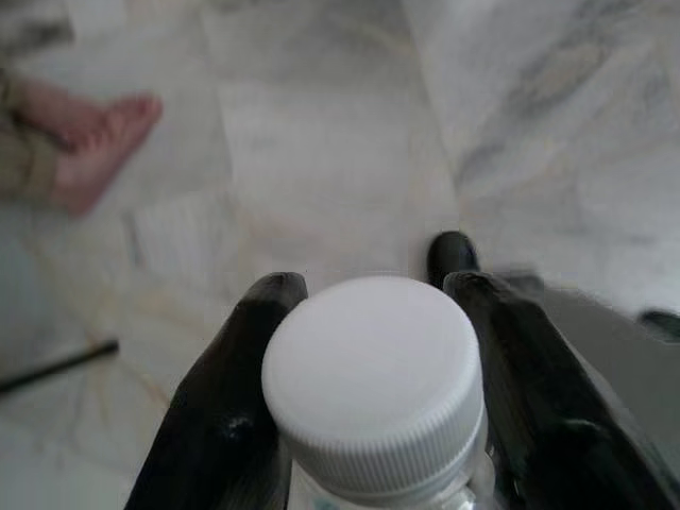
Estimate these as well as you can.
[request] Give an estimate of the distance between the floor seen at (320, 139) and the round white cap seen at (371, 374).
[reply] 0.630 m
[request] Is the separation between the round white cap seen at (371, 374) and the camera under 0.1 m?
[reply] yes
[request] How far do you reckon the point at (283, 198) is from the point at (623, 32)?
[reply] 0.548 m
[request] I'm checking: the point at (32, 236) further than 0.4 m from the camera?
[reply] yes
[request] What's the depth of the point at (520, 120) in this frame?
[reply] 0.622 m
[request] how far away is the floor seen at (320, 139) from the camera in this shot
[reply] 0.659 m
